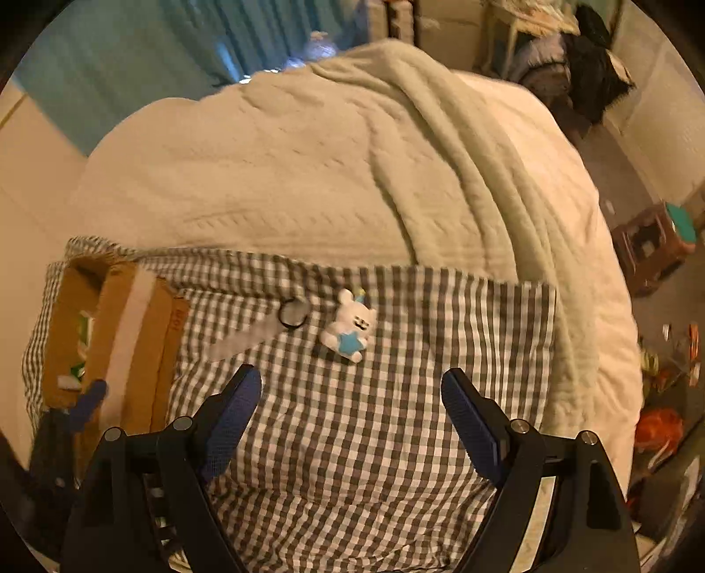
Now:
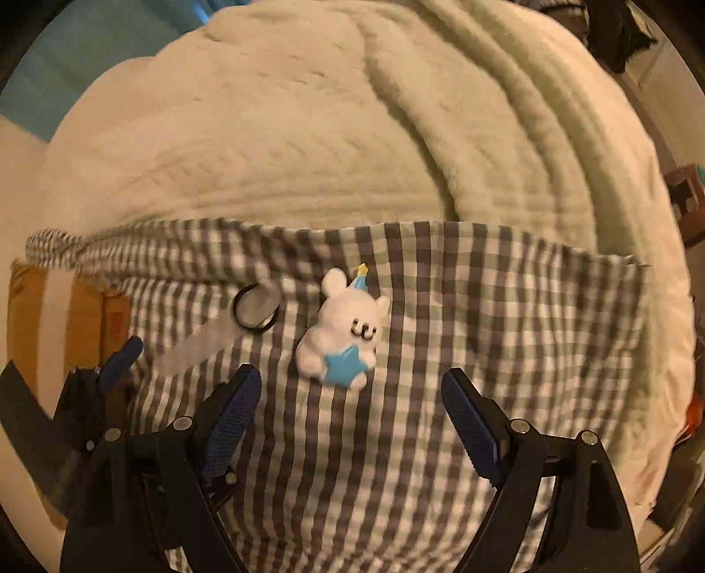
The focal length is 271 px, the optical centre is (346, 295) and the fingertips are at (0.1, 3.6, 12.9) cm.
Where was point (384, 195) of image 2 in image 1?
[376, 249]
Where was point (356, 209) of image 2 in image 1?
[359, 256]
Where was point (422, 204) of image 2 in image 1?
[397, 255]
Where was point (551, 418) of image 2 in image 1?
[485, 389]
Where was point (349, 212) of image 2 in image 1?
[355, 258]
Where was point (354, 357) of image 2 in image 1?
[355, 339]
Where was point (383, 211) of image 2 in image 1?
[375, 258]
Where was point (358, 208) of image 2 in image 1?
[361, 256]
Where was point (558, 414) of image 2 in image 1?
[491, 388]
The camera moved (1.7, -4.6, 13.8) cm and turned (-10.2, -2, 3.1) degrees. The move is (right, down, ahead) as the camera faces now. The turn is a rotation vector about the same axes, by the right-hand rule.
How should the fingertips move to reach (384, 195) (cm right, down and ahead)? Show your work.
In image 1: (376, 249)
Lens distortion: small
Without the rotation = (376, 249) rotated by (10.2, 2, -3.1) degrees = (383, 195)
Disparity in x = 383 - 384 = -1 px, too small to triangulate
Depth by eye ≈ 19.0 cm
Right of the camera ≈ 2.8 cm
Down from the camera ≈ -7.4 cm
Offset = (right, down, depth) - fingertips = (2.8, -7.4, 19.0) - (0.1, 3.6, 12.9) = (2.7, -11.0, 6.1) cm
If I closed now, would that point be between the fingertips? no
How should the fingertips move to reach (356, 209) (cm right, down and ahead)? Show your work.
In image 1: (359, 256)
Lens distortion: small
Without the rotation = (359, 256) rotated by (10.2, 2, -3.1) degrees = (366, 204)
Disparity in x = 366 - 356 = 10 px
Pixels from centre = 366 - 346 = 20 px
Depth = (focal length * move right - pixels from centre * move ahead) / disparity = (271 * 1.7 - 20 * 13.8) / 10 = (460.7 - 276) / 10 = 184.7 / 10 = 18.5 cm
Right of the camera ≈ 0.7 cm
Down from the camera ≈ -6.1 cm
Offset = (right, down, depth) - fingertips = (0.7, -6.1, 18.5) - (0.1, 3.6, 12.9) = (0.6, -9.7, 5.6) cm
If I closed now, would that point be between the fingertips? no
